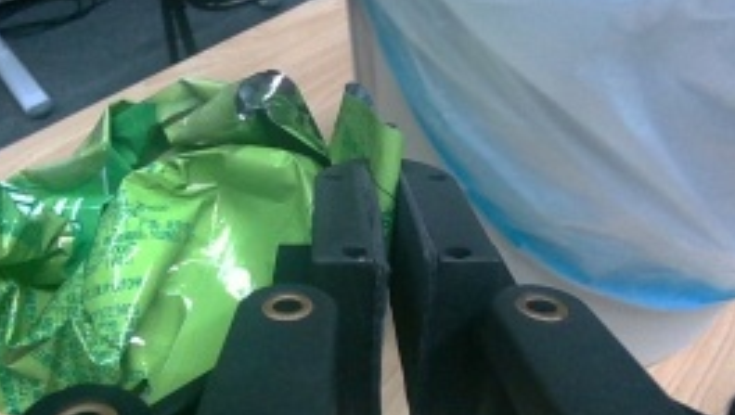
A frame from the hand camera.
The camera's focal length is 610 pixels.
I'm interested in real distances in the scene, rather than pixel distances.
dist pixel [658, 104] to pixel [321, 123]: 328 millimetres
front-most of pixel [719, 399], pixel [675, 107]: Pixel [675, 107]
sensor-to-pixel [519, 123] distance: 178 millimetres
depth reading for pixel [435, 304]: 81 millimetres
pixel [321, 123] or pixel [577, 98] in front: Pixel [577, 98]
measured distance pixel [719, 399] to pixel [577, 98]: 228 millimetres
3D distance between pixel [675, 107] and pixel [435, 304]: 122 millimetres
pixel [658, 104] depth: 168 millimetres
